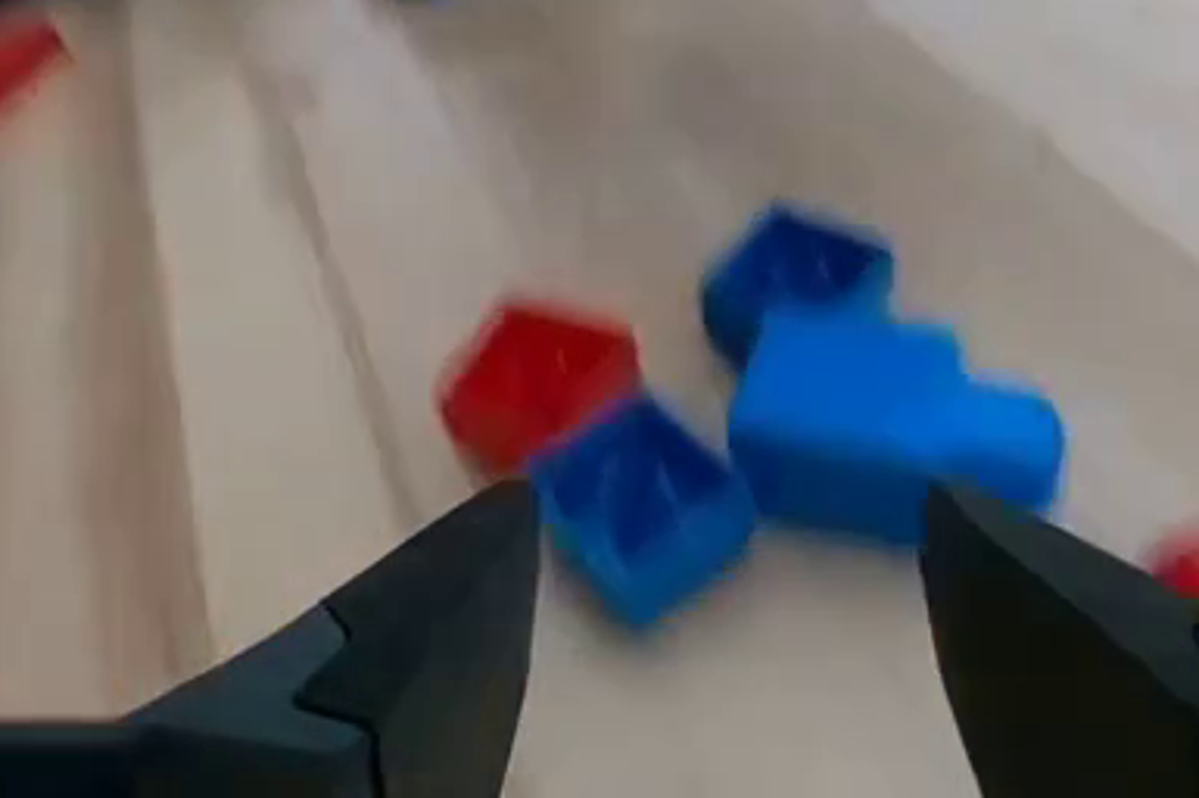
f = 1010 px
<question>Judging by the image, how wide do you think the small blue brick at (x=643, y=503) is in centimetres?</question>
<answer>3.4 cm.</answer>
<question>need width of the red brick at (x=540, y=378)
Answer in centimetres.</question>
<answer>4.2 cm.</answer>
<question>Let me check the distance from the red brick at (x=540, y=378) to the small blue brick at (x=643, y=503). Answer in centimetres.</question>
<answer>3.9 cm.</answer>
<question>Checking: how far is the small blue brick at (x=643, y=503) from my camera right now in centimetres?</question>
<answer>18.7 cm.</answer>
